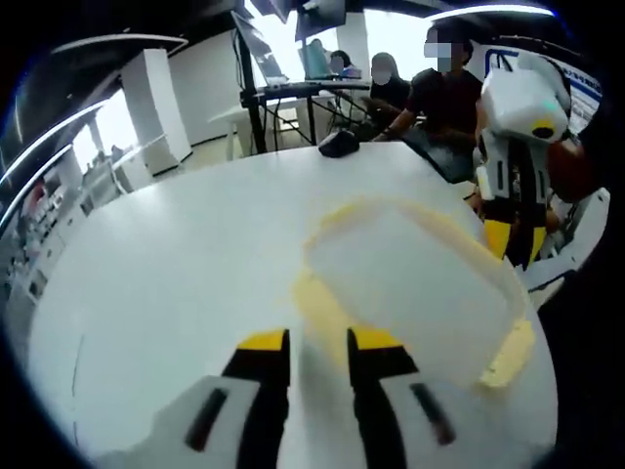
What's the camera's distance to the spot at <291, 94>, in inches? Leave out the unit.
16.0
Distance of the spot at <204, 231> relative to the spot at <311, 310>, in inches? Leave out the unit.
7.3
distance the spot at <375, 173> and the spot at <437, 323>
Use inches. Leave out the unit.
9.7
Please tell me whether the spot at <375, 173> or the spot at <311, 310> is farther from the camera.
spot at <375, 173>
Give me the range from the camera to the spot at <204, 231>. Use inches. Leave out the unit.
9.8
Depth order question: does the spot at <437, 323> come after the spot at <193, 88> going away from the camera? Yes or no?
no
What distance separates the spot at <313, 404> from the camera, in inches? Leave out the unit.
4.0
